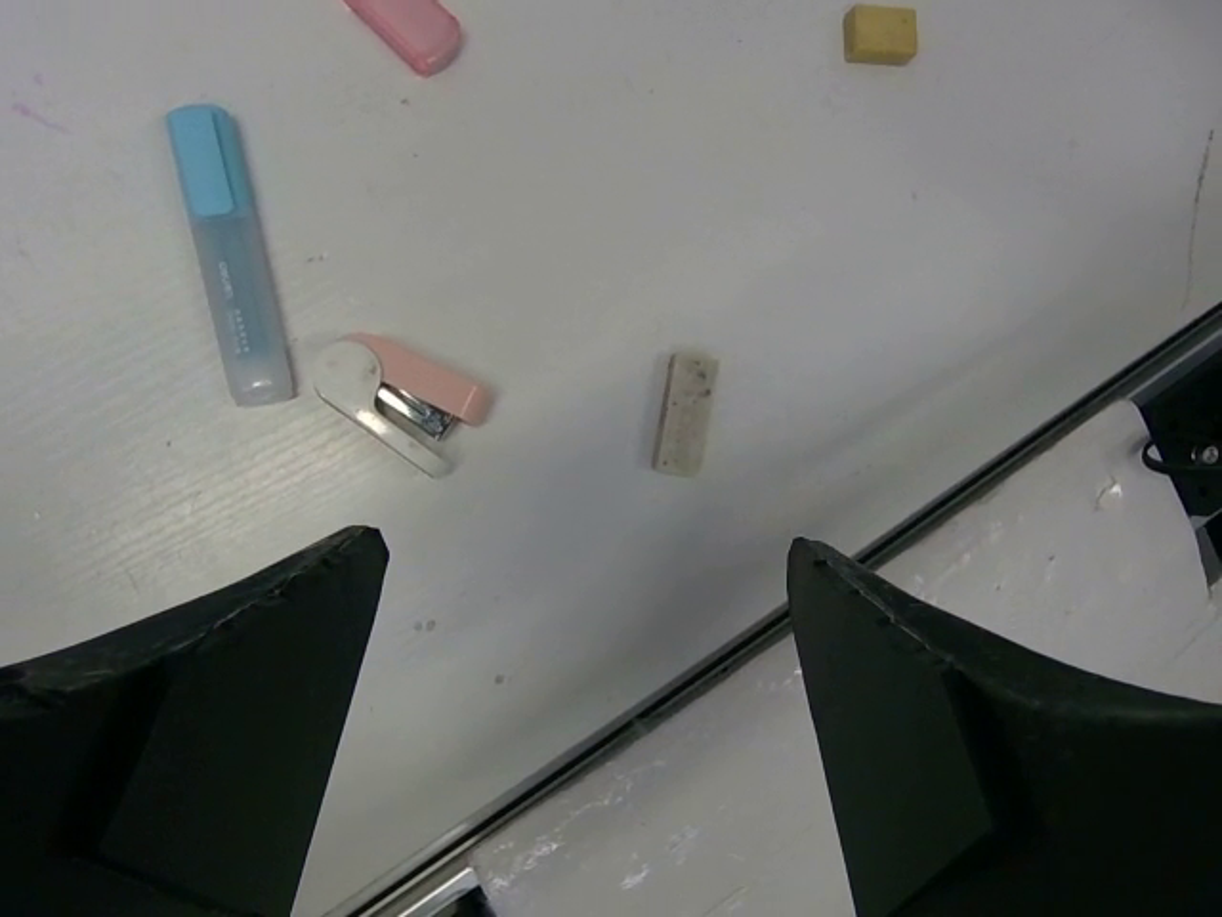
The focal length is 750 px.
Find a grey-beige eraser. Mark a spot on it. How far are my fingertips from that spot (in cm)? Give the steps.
Where the fingertips would meet: at (580, 549), depth: about 14.9 cm
Grey-beige eraser: at (694, 371), depth: about 33.5 cm
Ahead = object depth - fingertip depth = 33.5 - 14.9 = 18.6 cm
Right of the fingertips: about 4.3 cm
Down from the fingertips: about -5.8 cm
Straight-line distance = sqrt(ahead^2 + right^2 + down^2) = sqrt(18.6^2 + 4.3^2 + (-5.8)^2) = 20.0 cm
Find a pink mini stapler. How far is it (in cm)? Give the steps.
Location: (405, 400)
Opposite edges: (331, 345), (450, 427)
Span in the image = sqrt((450 - 331)^2 + (427 - 345)^2) = 145 px
Real span: about 5.5 cm
Distance from the camera = focal length * real span / span in the image = 750 * 5.5 / 145 = 28.4 cm
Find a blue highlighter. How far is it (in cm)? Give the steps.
Location: (205, 138)
Opposite edges: (197, 105), (265, 403)
Span in the image = sqrt((265 - 197)^2 + (403 - 105)^2) = 306 px
Real span: about 11.5 cm
Distance from the camera = focal length * real span / span in the image = 750 * 11.5 / 306 = 28.2 cm
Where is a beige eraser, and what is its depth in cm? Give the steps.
Location: (881, 33)
Opposite edges: (844, 34), (917, 34)
Span in the image = 917 - 844 = 73 px
Real span: about 3.6 cm
Distance from the camera = focal length * real span / span in the image = 750 * 3.6 / 73 = 37.0 cm
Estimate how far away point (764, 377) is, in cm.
35.4
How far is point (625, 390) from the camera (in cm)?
33.9
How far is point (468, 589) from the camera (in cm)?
32.4
